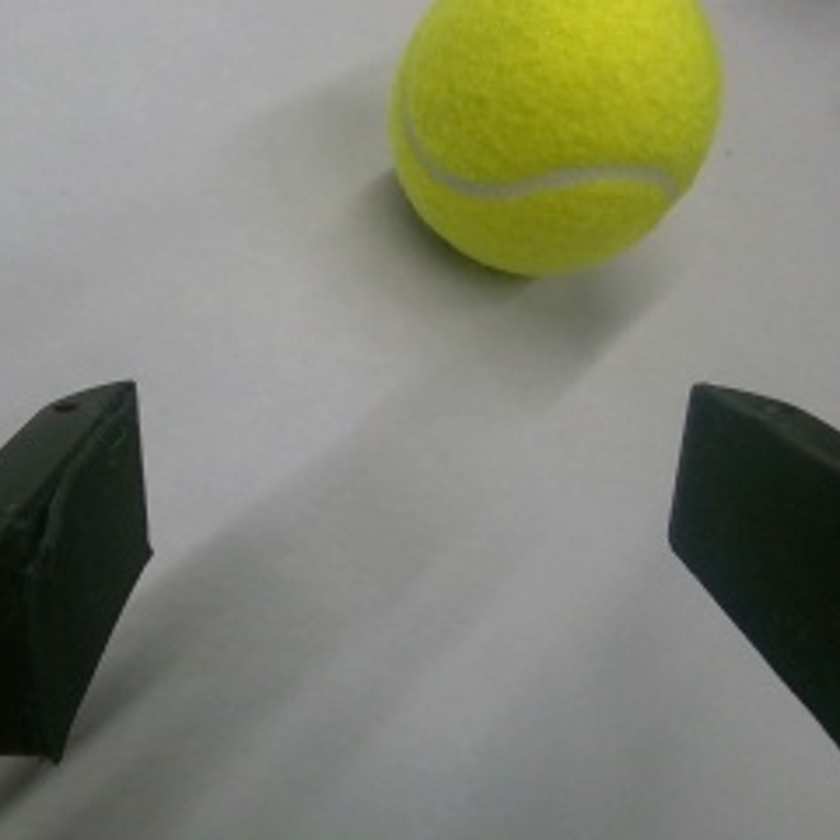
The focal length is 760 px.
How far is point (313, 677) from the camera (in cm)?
12.9
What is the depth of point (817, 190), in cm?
23.2
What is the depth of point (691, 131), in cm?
14.0
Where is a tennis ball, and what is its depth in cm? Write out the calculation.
Pixel: (558, 92)
Endpoints: (393, 138), (708, 138)
Size in pixels = 708 - 393 = 315 px
True size ~ 6.0 cm
Depth = focal length * true size / size in pixels = 760 * 6.0 / 315 = 14.5 cm
